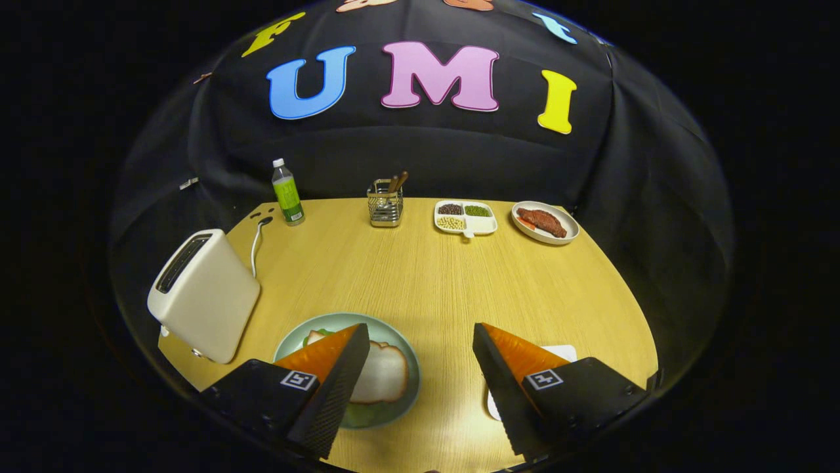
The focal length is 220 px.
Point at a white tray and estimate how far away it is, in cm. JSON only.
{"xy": [482, 225], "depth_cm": 50.9}
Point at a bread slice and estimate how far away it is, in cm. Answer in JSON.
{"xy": [371, 385], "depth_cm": 18.8}
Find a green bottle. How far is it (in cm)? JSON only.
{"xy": [281, 179], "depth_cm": 45.0}
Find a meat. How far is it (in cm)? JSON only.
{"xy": [538, 217], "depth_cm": 51.3}
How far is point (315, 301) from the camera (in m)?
0.328
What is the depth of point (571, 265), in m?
0.399
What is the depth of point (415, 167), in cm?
64.5
